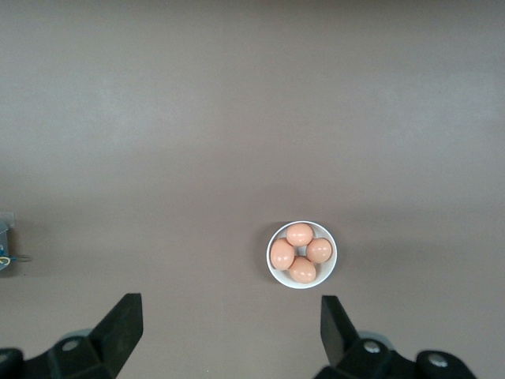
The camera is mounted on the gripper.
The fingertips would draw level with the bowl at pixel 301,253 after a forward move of 36.9 cm.
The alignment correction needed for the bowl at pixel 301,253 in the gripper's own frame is 9.8 cm right and 9.6 cm down.
